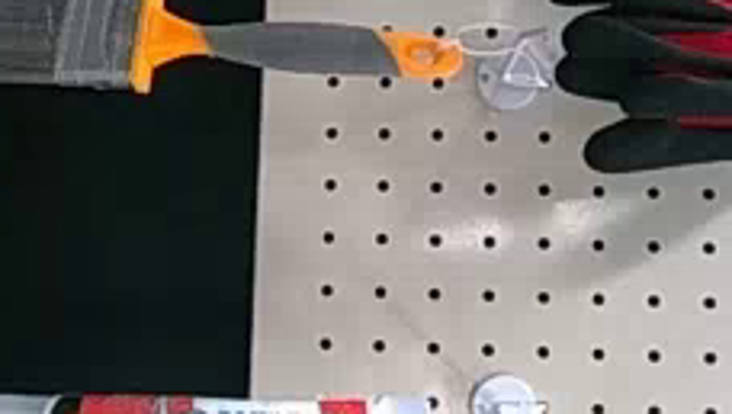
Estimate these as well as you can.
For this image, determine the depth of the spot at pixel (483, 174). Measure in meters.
0.394 m
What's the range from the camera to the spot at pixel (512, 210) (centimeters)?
39.3 cm
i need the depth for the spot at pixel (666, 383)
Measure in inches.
15.3 in
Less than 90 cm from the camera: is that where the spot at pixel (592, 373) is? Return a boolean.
true
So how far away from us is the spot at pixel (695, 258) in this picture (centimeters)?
39.4 cm
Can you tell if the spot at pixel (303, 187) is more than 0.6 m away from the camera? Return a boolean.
false
